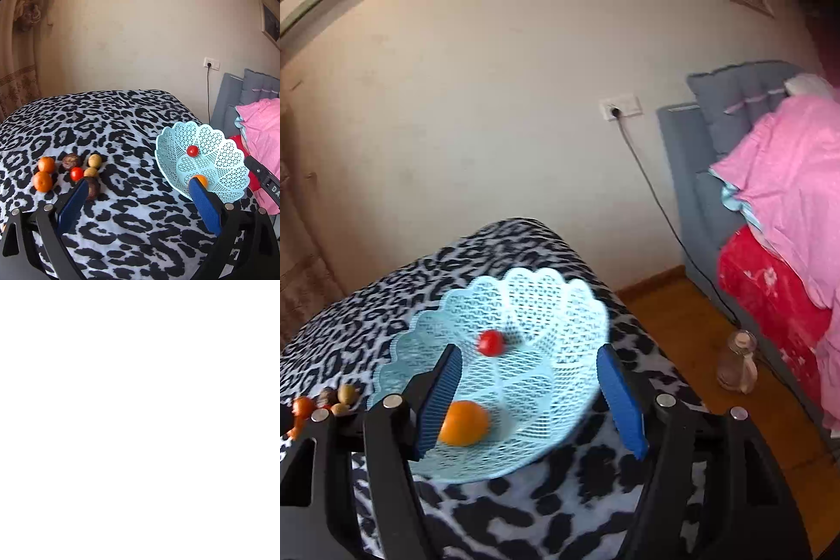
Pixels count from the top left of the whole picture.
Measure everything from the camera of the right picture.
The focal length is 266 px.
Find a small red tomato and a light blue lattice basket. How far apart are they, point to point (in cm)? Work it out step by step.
Small red tomato: pixel (491, 342), depth ~ 25.4 cm
Light blue lattice basket: pixel (551, 301), depth ~ 25.7 cm
Offset across the image ~ 7.2 cm
Depth offset = 25.7 - 25.4 = 0.3 cm
Straight-line distance = sqrt(offset across the image**2 + depth offset**2) = sqrt(7.2**2 + 0.3**2) = 7.2 cm
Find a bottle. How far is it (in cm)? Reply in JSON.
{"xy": [739, 361], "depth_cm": 61.9}
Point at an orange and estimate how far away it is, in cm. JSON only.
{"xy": [463, 423], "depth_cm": 17.4}
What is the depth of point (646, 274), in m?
1.244
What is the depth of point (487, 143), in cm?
92.4
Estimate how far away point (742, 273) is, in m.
0.729
